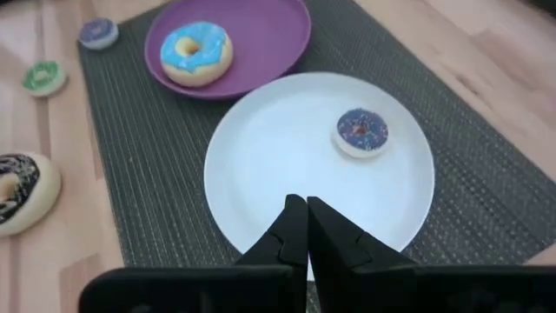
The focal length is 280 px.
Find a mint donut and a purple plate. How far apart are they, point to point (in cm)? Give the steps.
Mint donut: pixel (45, 75), depth ~ 34.9 cm
Purple plate: pixel (267, 25), depth ~ 35.8 cm
Offset in the image plane ~ 28.2 cm
Depth offset = 35.8 - 34.9 = 0.9 cm
Distance = sqrt(offset in the image plane**2 + depth offset**2) = sqrt(28.2**2 + 0.9**2) = 28.2 cm
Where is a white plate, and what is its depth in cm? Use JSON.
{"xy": [274, 157], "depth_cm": 27.3}
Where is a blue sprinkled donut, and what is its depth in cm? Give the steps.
Location: (361, 127)
Edges: (336, 125), (385, 142)
Apparent size = sqrt((385 - 336)**2 + (142 - 125)**2) = 52 px
Actual size ~ 4.6 cm
Depth = focal length * actual size / apparent size = 280 * 4.6 / 52 = 24.8 cm
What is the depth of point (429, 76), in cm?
30.4
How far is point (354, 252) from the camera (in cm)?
6.4
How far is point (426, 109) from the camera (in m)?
0.285
